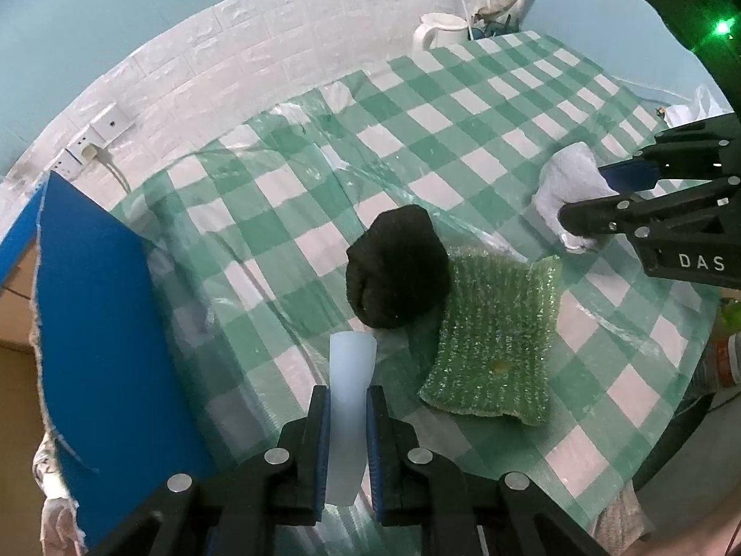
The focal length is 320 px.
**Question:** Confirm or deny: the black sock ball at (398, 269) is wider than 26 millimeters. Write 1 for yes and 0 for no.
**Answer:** 1

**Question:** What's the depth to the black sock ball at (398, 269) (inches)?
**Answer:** 6.0

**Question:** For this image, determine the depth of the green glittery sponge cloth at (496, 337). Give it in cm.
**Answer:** 16.3

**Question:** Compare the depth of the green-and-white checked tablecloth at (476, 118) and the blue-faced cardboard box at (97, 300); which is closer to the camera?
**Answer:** blue-faced cardboard box

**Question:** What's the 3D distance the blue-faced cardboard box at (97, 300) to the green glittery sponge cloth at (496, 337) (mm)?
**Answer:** 224

